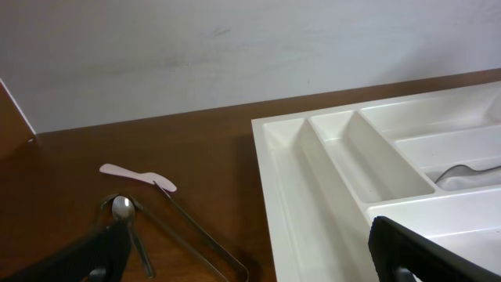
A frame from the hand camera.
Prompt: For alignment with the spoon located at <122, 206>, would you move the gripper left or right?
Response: Left!

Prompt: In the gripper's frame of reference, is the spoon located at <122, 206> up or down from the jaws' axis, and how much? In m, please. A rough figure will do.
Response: Move 0.16m down.

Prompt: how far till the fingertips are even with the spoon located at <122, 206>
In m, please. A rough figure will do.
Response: Around 0.20m forward.

